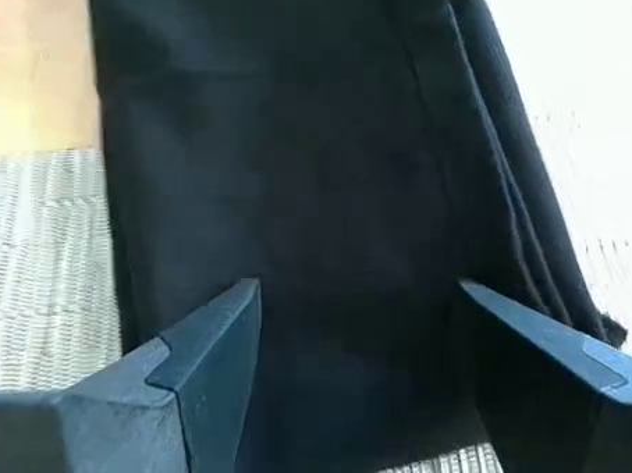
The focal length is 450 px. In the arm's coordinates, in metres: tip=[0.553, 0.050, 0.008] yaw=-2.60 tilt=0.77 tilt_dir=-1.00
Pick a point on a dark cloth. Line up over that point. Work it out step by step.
Dark cloth: at (326, 167)
Going straight down, the gripper lands at: (360, 307)
Error right in the picture ≈ -0.009 m
Error up in the picture ≈ 0.040 m
Picture right, in the arm's axes = (cos(yaw), sin(yaw)) = (cos(-2.60), sin(-2.60)) = (-0.857, -0.516)
Picture up, in the arm's axes = (-sin(yaw), cos(yaw)) = (0.516, -0.857)
Move = error right × picture right + error up × picture up = -0.009 × (-0.857, -0.516) + 0.040 × (0.516, -0.857) = (0.028, -0.030) m
Goal = tip + move = (0.553, 0.050) + (0.028, -0.030) = (0.581, 0.020) m
Length of the move = √(0.028² + (-0.030)²) = 0.041 m
Lined up already (within 0.02 m)? 0.041 ≥ 0.02, so no
